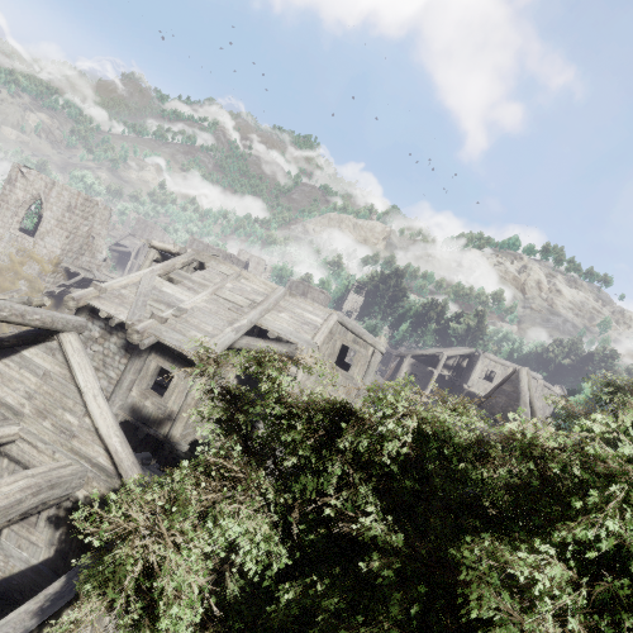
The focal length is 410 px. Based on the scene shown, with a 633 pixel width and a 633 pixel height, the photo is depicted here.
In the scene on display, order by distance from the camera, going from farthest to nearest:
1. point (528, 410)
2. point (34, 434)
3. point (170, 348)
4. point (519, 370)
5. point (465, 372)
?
point (465, 372)
point (519, 370)
point (528, 410)
point (170, 348)
point (34, 434)

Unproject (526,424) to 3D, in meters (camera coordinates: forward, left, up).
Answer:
(4.54, -2.29, -1.19)

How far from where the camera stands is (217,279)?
54.1 ft

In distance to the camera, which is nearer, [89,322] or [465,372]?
[89,322]

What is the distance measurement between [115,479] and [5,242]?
26.2 meters

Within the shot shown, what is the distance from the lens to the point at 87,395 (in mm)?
9119

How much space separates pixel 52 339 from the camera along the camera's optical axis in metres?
9.61

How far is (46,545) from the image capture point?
939 cm

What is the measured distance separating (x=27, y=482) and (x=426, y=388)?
103 ft

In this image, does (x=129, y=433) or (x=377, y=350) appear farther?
(x=377, y=350)

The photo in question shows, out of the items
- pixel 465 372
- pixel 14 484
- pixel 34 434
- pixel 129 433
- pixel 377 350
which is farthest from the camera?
pixel 465 372

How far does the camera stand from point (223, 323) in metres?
14.0

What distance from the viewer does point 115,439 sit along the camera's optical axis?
29.3 feet

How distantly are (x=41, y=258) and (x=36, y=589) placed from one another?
23.3 metres

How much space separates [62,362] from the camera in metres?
9.52

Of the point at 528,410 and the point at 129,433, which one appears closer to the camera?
the point at 129,433

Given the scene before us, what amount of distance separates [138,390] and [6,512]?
19.1ft

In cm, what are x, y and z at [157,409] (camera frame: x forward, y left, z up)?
(1262, 506, -296)

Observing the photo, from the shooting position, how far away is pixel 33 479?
25.7ft

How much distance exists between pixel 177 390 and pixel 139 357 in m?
1.63

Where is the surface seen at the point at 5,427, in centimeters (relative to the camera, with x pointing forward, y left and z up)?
(909, 725, -259)

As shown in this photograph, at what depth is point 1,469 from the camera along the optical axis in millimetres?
9574

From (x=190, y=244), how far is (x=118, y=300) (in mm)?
40023
